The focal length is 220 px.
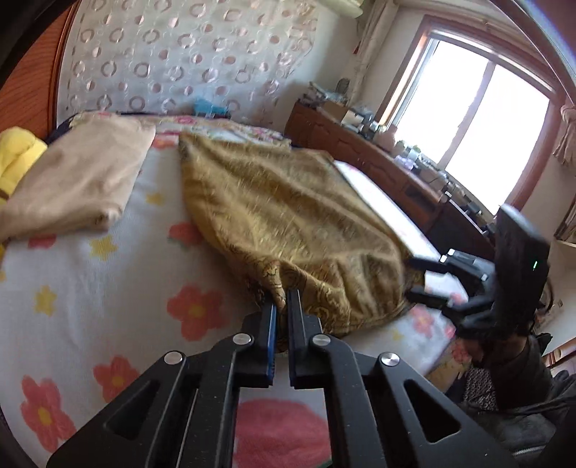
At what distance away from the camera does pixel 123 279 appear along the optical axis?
0.451ft

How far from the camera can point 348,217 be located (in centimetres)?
27.5

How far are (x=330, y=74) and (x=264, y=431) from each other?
2.70 metres

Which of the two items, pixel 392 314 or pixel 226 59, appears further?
pixel 226 59

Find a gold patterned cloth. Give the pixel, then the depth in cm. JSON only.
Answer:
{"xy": [288, 216], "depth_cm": 24.3}

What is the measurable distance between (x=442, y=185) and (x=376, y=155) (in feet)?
1.81

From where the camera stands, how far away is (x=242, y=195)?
0.783 feet

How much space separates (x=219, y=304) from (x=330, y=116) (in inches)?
77.71

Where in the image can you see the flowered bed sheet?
(90, 288)

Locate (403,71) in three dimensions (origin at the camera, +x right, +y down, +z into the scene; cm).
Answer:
(111.7, -156.4, 135.8)

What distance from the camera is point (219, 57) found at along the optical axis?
4.488 feet

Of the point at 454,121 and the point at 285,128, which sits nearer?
the point at 454,121

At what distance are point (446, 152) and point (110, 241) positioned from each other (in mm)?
2030

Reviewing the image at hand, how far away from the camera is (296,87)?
187.4 cm

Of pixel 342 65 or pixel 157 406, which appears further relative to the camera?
pixel 342 65

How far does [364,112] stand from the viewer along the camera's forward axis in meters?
1.72

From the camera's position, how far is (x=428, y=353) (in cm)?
19.2

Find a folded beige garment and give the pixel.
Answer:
(79, 180)

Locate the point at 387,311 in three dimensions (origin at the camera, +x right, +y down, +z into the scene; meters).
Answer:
(0.107, 0.070, 0.200)

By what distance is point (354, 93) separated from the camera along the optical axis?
5.799ft

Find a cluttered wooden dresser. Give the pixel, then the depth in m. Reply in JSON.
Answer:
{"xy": [378, 154], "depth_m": 1.372}
